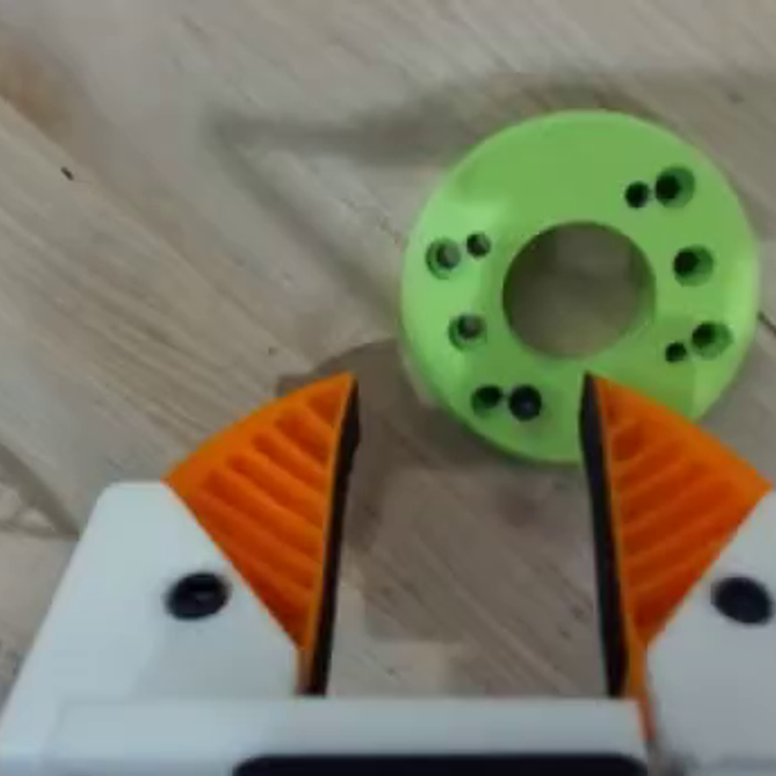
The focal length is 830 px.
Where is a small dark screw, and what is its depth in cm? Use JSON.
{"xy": [195, 598], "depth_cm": 14.4}
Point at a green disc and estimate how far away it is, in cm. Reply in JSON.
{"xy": [576, 168], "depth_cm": 20.7}
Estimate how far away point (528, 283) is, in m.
0.23
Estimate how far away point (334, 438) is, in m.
0.18
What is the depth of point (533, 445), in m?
0.22
